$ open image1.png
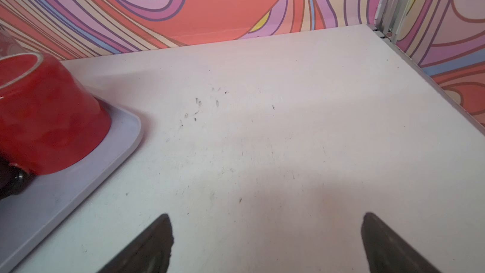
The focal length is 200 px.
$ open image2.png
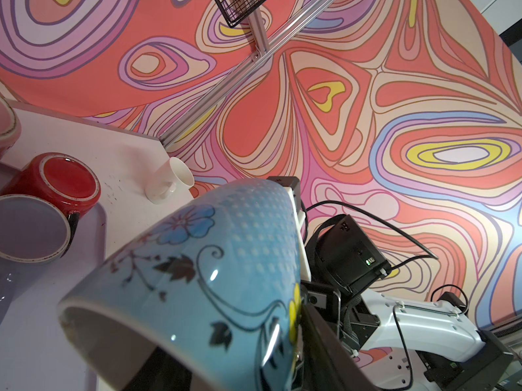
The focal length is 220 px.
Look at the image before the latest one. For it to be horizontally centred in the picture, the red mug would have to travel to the right.
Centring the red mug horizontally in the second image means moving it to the right.
